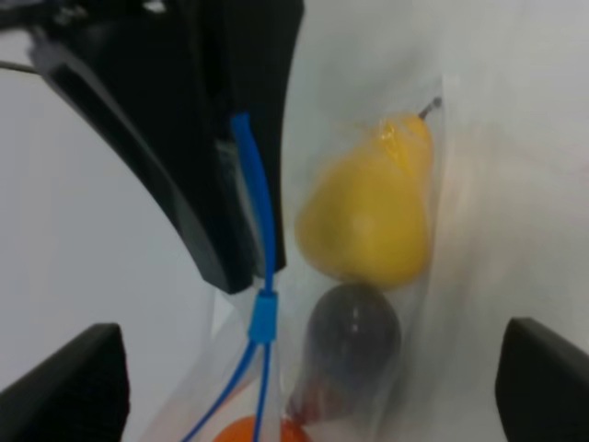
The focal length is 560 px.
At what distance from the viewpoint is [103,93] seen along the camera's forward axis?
103mm

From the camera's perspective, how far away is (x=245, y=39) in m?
0.111

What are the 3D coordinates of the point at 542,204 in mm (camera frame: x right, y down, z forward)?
(101, -5, 229)

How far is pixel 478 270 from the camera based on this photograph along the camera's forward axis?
253 millimetres

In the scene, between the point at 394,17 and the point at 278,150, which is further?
the point at 394,17

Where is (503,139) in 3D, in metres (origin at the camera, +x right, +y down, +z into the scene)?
(0.092, -0.034, 0.245)

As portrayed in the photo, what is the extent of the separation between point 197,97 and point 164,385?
44.0 cm

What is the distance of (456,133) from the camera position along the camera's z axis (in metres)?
0.267

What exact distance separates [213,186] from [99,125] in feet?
0.094

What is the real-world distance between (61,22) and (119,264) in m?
0.387

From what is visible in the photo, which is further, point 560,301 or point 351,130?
point 351,130

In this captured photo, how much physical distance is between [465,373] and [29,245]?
332mm

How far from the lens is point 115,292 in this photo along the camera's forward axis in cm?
46.7

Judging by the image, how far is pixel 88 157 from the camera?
445 mm

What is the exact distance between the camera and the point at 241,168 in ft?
0.386

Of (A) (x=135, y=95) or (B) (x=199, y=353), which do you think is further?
(B) (x=199, y=353)

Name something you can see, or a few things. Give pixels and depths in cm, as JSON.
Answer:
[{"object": "blue zip strip", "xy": [262, 212], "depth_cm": 12.1}]

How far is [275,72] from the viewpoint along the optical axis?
116 mm
